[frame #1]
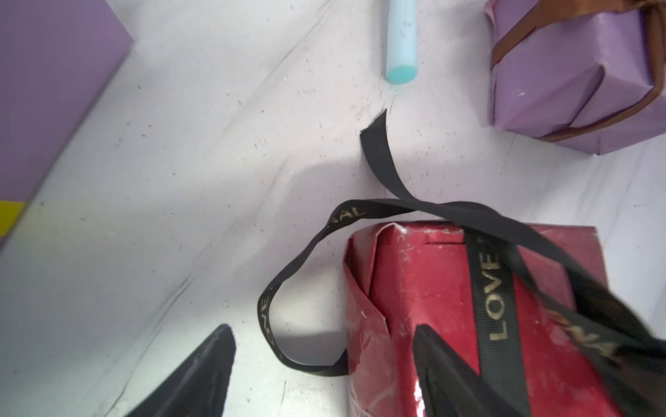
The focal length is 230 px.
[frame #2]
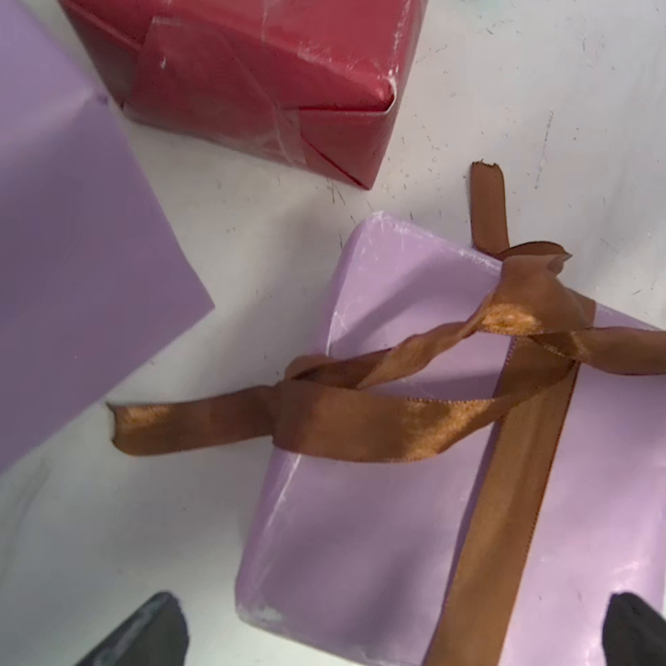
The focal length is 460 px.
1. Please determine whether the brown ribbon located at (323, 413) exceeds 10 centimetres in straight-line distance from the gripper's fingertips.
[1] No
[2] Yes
[1] No
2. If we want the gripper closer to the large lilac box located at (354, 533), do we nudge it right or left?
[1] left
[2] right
[1] left
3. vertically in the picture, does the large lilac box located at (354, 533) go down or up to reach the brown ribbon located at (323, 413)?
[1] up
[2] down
[1] up
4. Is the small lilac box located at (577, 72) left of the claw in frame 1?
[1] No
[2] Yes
[1] No
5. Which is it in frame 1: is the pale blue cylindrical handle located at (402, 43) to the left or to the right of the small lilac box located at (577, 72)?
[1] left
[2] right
[1] left
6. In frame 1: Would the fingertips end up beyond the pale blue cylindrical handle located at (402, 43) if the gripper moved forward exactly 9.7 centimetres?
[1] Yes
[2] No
[2] No
